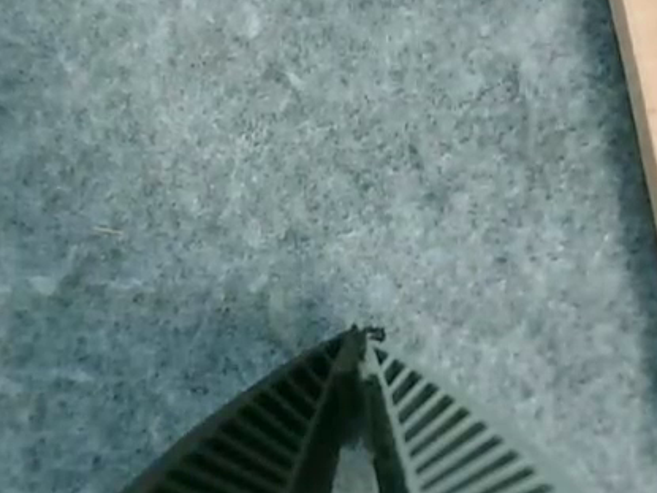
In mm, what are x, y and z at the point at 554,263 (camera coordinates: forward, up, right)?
(129, -3, 42)

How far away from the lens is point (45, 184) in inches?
5.98

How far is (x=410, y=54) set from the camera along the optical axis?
0.139 metres

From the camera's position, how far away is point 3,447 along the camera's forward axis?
148 mm

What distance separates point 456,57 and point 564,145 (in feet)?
0.088

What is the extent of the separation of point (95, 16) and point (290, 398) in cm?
9.3

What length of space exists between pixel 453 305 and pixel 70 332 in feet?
0.249

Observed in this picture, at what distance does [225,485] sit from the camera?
0.089 m

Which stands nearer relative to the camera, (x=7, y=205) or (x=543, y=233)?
(x=543, y=233)

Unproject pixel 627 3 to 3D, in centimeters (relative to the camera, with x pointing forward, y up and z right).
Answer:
(12.3, 4.3, 5.3)

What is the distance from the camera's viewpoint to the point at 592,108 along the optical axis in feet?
0.427

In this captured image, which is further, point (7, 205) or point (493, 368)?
point (7, 205)

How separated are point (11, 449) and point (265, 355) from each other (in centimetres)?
5.4

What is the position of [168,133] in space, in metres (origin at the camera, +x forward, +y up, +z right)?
(0.148, 0.023, -0.032)

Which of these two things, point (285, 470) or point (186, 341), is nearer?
point (285, 470)

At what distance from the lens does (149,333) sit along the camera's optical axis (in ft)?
0.473

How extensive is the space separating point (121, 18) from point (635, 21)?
0.333ft

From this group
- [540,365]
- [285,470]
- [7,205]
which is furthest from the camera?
[7,205]

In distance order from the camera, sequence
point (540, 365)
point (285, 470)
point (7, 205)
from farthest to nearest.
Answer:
point (7, 205), point (540, 365), point (285, 470)

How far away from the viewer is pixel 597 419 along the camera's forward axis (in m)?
0.125

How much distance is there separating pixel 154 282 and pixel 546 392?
0.078m

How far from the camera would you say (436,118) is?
0.136m

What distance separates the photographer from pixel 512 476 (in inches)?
3.35
